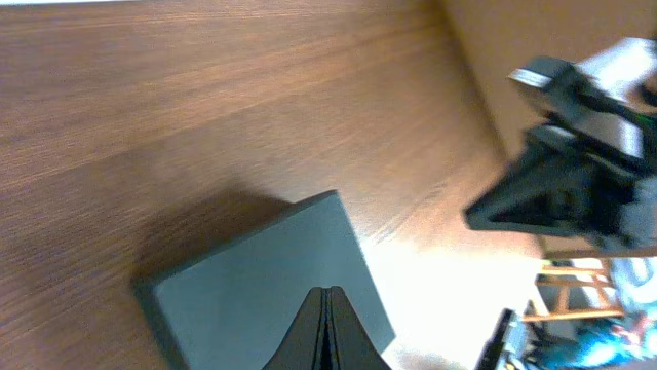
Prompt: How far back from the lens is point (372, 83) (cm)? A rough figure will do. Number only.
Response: 59

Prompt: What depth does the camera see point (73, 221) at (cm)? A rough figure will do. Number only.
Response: 28

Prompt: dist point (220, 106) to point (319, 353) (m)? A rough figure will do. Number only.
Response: 0.37

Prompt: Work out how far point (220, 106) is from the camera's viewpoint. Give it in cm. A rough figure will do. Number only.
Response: 39

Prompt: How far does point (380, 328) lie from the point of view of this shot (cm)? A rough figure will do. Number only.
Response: 36

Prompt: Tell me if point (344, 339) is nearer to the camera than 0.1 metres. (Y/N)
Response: Y

